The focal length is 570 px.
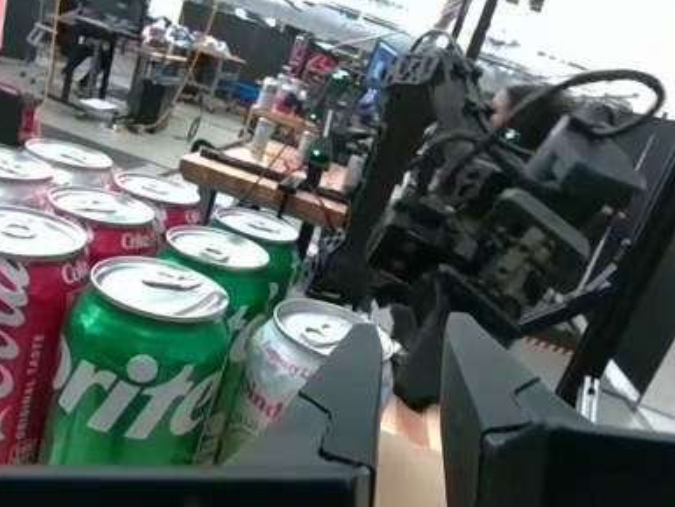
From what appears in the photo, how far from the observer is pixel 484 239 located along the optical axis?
343 millimetres

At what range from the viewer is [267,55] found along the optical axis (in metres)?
5.477

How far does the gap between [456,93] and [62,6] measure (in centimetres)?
586.1

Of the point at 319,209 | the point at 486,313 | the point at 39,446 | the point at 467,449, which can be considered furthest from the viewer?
the point at 319,209

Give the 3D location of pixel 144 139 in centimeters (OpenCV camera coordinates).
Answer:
(-179.7, -106.3, 525.0)

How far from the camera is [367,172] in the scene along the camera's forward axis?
0.722 metres

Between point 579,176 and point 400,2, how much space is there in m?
5.195

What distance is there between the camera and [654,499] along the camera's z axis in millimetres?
43

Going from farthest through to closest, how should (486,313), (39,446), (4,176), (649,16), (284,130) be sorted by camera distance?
(649,16), (284,130), (486,313), (4,176), (39,446)

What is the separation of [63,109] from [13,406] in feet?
19.165

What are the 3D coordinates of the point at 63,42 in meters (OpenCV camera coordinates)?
(-2.634, -2.028, 5.383)

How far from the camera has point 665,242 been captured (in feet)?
2.380

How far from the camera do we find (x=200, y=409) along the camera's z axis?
0.232 meters

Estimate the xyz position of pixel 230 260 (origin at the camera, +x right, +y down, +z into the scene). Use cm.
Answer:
(-5.4, 0.3, 28.4)

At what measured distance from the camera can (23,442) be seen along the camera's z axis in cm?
24.5

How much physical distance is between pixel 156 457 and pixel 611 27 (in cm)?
521.1

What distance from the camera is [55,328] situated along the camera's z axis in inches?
9.07

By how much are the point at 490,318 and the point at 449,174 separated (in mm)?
119

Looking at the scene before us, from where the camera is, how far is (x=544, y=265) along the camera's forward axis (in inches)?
12.88

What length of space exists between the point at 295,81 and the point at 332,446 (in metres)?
2.317

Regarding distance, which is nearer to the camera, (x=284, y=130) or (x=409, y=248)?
(x=409, y=248)

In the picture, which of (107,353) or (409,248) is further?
(409,248)

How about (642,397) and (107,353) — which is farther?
(642,397)
